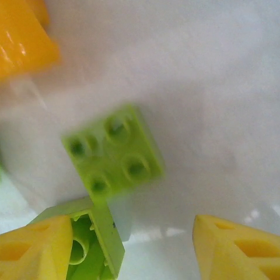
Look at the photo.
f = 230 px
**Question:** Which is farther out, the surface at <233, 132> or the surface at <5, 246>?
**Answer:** surface at <233, 132>

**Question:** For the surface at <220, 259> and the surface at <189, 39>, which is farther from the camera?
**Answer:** surface at <189, 39>

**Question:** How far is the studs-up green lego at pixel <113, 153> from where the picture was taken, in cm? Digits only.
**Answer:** 8.6

